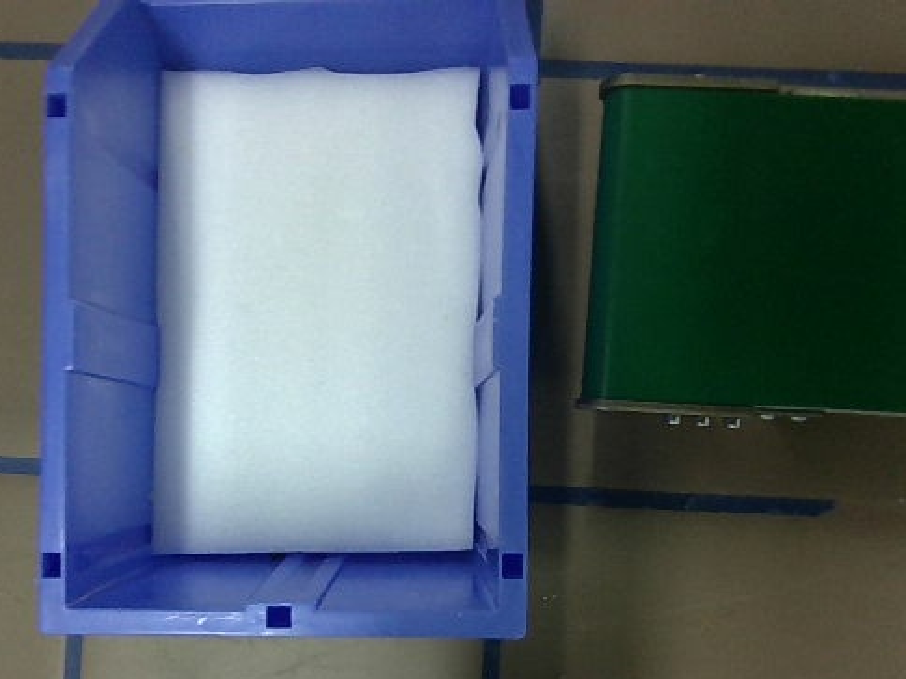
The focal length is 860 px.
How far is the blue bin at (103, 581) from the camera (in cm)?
35.0
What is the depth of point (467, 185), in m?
0.45
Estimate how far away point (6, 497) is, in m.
0.49
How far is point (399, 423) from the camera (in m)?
0.45
